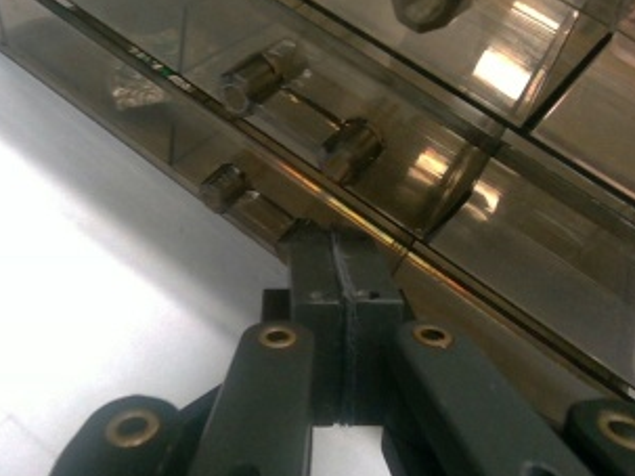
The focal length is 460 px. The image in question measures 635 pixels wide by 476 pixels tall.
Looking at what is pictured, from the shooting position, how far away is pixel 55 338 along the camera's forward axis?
0.10 meters

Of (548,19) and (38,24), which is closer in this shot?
(548,19)

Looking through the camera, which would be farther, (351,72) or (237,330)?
(237,330)

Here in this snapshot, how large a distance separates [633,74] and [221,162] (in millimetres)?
89

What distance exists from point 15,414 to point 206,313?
0.155 feet

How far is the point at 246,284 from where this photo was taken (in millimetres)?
126

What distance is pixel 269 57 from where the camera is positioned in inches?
3.64

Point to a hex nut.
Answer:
[424, 3]

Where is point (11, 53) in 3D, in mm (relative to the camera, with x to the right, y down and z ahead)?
(-101, -61, 143)

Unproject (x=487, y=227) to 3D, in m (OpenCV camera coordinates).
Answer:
(0.034, -0.002, 0.093)

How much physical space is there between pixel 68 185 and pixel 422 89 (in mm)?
102

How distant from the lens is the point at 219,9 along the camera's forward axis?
92mm

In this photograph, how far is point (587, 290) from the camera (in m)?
0.09

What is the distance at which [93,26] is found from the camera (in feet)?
0.38

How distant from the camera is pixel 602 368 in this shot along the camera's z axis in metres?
0.09

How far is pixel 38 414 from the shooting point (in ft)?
0.31

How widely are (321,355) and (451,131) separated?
46 mm

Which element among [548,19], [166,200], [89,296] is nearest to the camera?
[548,19]
